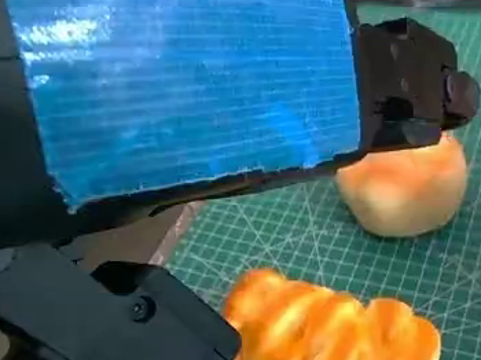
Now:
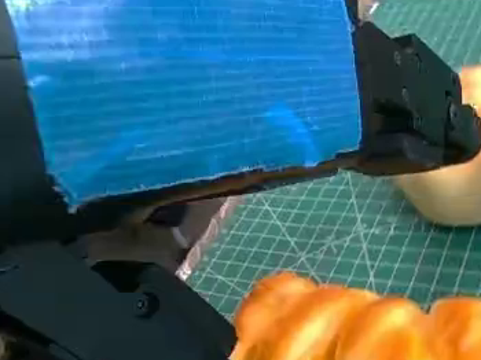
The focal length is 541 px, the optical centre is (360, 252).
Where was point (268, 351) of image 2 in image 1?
[257, 328]
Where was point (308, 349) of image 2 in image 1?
[286, 328]
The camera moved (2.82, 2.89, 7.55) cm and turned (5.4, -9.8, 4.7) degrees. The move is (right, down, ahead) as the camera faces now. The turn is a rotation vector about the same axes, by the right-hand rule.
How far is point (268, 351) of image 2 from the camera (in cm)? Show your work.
In image 1: (257, 328)
Lens distortion: small
With the camera's turn undone = (257, 328) rotated by (-5.4, 9.8, -4.7) degrees = (358, 384)
Parallax in x = 358 − 268 = 90 px
Pixels from centre = 358 − 360 = -2 px
Depth = (focal length × move right − pixels from centre × move ahead) / parallax = (541 × 2.82 − (-2) × 7.55) / 90 = (1525.62 − (-15.1)) / 90 = 1540.72 / 90 = 17.1 cm
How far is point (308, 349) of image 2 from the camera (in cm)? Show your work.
In image 1: (286, 328)
Lens distortion: small
With the camera's turn undone = (286, 328) rotated by (-5.4, 9.8, -4.7) degrees = (387, 382)
Parallax in x = 387 − 308 = 79 px
Pixels from centre = 387 − 360 = 27 px
Depth = (focal length × move right − pixels from centre × move ahead) / parallax = (541 × 2.82 − 27 × 7.55) / 79 = (1525.62 − 203.85) / 79 = 1321.77 / 79 = 16.7 cm
